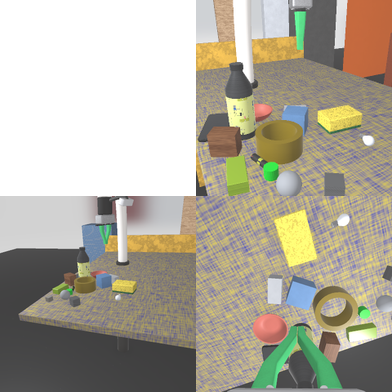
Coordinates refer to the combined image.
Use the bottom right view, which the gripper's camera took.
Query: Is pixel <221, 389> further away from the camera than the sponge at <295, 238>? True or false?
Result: true
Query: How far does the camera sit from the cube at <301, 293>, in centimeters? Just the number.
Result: 32.0
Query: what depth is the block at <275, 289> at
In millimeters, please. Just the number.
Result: 336
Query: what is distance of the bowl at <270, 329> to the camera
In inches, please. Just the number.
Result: 16.2
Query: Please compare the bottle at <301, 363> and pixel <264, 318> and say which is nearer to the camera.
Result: bottle at <301, 363>
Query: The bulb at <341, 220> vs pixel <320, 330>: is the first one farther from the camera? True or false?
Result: false
